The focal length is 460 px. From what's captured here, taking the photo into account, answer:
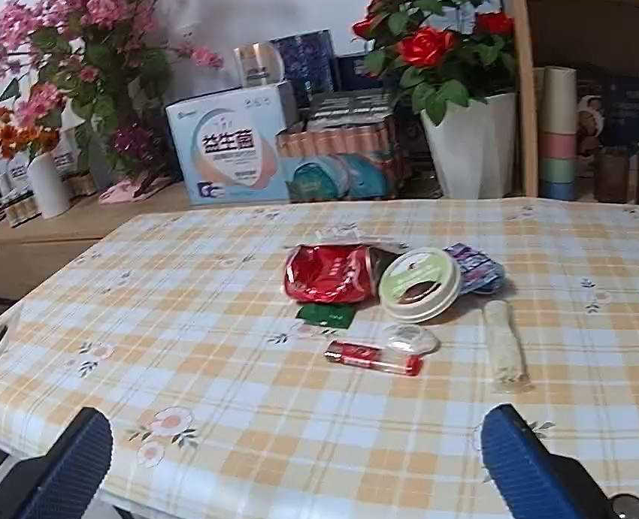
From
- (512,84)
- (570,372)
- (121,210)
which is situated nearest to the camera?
(570,372)

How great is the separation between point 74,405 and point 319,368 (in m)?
0.252

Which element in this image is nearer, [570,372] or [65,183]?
[570,372]

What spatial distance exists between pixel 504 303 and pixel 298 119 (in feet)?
2.101

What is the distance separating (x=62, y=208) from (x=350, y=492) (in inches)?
52.23

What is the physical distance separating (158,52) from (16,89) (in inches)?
15.92

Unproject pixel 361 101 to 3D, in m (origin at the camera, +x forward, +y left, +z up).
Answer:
(0.898, -0.087, 0.321)

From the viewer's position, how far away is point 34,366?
0.479m

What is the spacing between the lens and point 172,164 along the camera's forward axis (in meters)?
1.237

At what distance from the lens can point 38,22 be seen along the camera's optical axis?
0.902 m

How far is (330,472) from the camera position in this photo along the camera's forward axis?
30.5cm

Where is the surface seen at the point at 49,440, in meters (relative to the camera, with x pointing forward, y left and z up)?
(0.371, 0.262, -0.174)

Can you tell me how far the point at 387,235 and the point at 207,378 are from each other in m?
0.334

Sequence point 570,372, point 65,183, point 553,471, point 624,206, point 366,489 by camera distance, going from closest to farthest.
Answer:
point 553,471, point 366,489, point 570,372, point 624,206, point 65,183

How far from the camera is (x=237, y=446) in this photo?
339 mm

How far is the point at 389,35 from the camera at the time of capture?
0.677 m

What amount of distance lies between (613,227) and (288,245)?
0.478 m

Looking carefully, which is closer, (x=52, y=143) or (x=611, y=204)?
(x=611, y=204)

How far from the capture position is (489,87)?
66.8 cm

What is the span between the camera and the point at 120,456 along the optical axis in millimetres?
341

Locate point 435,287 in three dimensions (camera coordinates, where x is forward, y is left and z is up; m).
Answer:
(0.438, -0.112, -0.026)

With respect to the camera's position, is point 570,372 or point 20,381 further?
point 20,381

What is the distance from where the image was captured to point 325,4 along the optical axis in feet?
3.270
